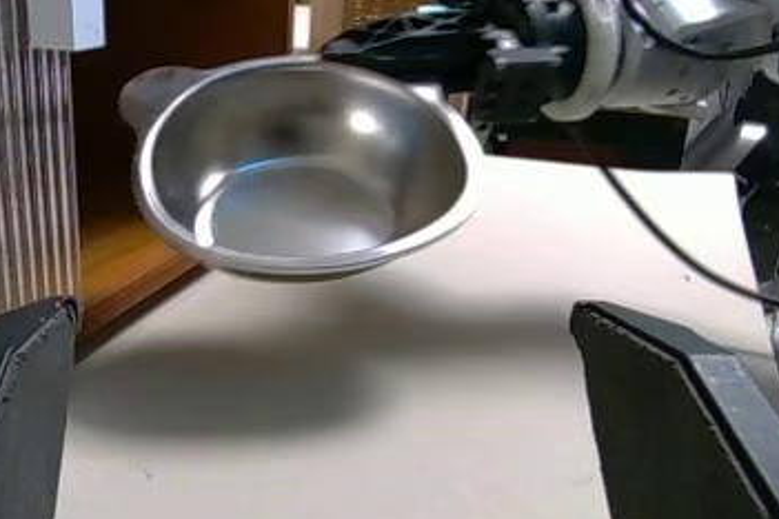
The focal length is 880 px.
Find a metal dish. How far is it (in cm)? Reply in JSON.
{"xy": [294, 169], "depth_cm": 40.1}
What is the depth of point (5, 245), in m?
0.315
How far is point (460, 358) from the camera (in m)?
0.389
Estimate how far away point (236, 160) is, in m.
0.399
